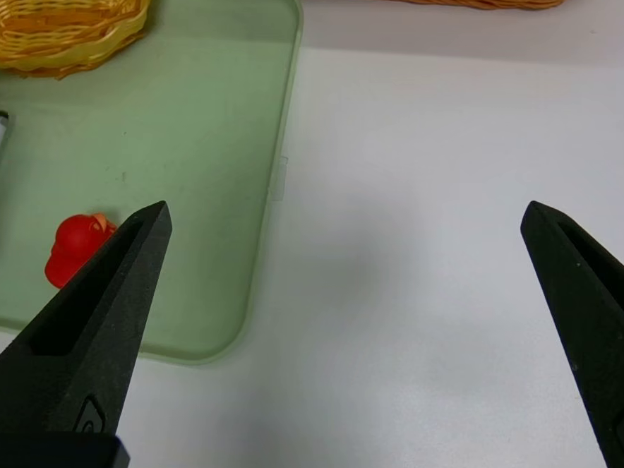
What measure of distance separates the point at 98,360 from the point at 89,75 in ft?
1.06

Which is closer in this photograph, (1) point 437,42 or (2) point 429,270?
(2) point 429,270

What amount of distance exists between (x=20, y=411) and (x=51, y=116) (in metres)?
0.33

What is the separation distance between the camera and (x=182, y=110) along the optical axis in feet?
1.05

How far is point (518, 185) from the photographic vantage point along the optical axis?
0.28 metres

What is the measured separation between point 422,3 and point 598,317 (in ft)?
0.98

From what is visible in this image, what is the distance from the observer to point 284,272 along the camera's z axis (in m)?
0.29

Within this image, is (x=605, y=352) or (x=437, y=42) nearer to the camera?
(x=605, y=352)

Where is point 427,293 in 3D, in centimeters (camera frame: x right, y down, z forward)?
(6.9, 3.5, 27.4)

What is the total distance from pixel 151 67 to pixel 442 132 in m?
0.21

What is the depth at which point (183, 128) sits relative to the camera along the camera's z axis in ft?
1.04

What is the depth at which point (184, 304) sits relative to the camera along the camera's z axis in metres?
0.29

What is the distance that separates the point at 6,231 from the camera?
1.021 ft

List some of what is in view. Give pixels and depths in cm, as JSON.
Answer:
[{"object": "small round yellow basket", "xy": [19, 22], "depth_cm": 33.6}]

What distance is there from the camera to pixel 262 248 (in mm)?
291

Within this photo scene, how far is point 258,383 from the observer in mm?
271

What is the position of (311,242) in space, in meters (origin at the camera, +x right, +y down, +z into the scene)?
(0.000, 0.005, 0.289)

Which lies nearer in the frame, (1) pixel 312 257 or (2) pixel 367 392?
(2) pixel 367 392
